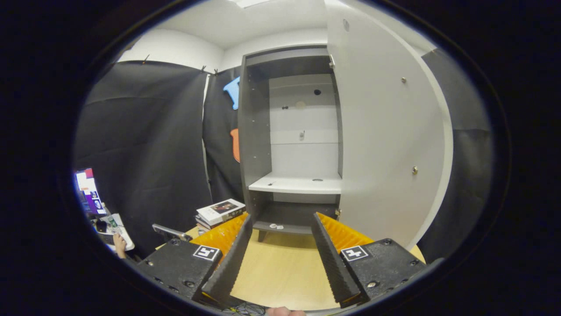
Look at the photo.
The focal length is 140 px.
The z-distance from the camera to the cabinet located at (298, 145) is 723 millimetres.
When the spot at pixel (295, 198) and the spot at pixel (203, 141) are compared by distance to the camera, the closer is the spot at pixel (295, 198).
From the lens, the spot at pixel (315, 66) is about 526 millimetres away.
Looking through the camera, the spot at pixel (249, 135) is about 545 millimetres away.
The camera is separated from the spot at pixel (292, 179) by 613 millimetres.
